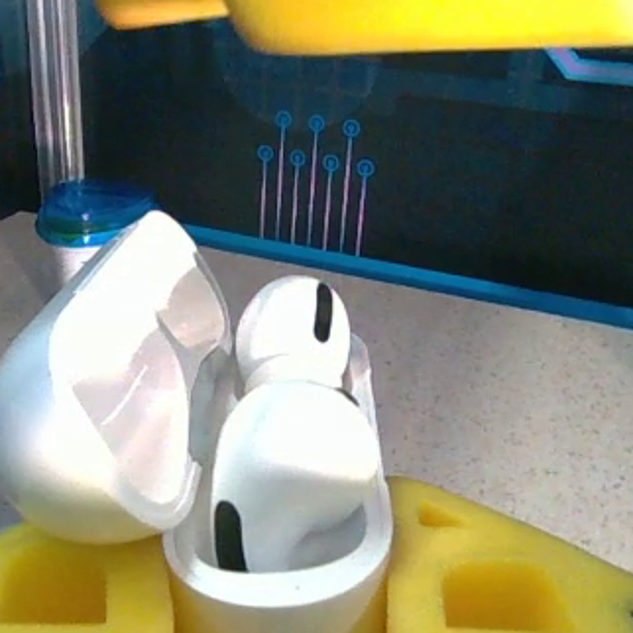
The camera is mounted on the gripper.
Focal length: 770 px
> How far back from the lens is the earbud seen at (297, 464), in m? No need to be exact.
0.07
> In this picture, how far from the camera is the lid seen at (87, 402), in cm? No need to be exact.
6
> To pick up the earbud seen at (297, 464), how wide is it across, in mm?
15
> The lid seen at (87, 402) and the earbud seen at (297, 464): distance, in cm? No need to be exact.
2
